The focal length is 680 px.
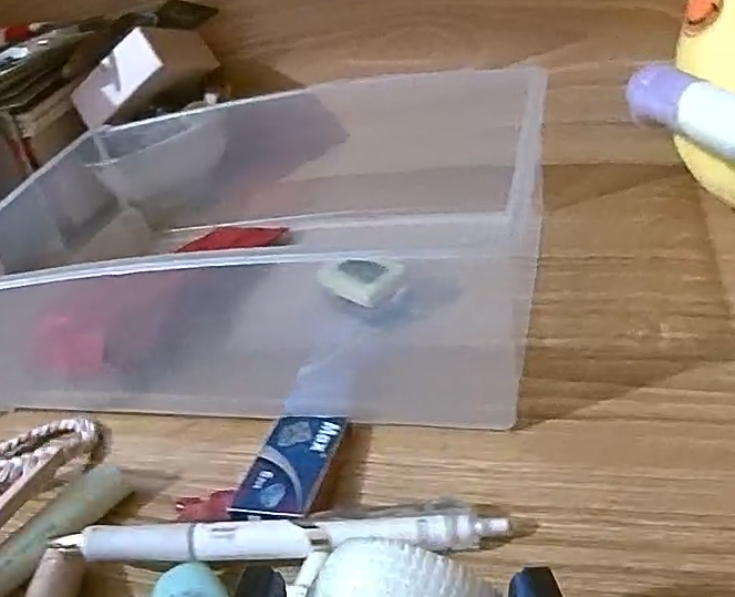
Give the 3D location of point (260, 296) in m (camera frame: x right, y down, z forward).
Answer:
(-0.032, -0.001, 0.208)

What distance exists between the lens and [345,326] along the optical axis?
0.207m

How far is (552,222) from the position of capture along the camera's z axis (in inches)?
12.75

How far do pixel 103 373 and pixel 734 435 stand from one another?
0.232 m

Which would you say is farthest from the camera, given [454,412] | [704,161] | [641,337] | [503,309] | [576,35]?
[576,35]

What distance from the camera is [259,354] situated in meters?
0.226

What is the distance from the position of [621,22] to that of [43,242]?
34.4 centimetres

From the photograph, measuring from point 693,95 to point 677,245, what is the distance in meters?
0.077

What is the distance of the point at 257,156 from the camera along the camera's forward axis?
35.6 centimetres

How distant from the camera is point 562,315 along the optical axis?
26.4cm

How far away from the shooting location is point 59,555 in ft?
0.639

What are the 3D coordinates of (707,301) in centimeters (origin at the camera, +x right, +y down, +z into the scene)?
(13.6, -0.3, 25.2)

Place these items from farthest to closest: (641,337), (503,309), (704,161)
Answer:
1. (704,161)
2. (641,337)
3. (503,309)

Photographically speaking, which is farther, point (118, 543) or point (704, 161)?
point (704, 161)

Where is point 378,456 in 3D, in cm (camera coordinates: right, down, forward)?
(0.3, 5.2, 22.3)

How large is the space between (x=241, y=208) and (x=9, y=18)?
0.298 meters

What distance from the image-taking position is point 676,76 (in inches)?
9.83

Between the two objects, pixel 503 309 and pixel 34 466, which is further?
pixel 34 466

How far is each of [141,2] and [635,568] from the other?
0.463 meters

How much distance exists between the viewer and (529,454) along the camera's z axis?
0.686ft

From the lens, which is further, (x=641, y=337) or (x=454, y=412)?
(x=641, y=337)

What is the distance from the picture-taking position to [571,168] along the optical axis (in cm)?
36.7

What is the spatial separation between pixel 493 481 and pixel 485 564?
31mm
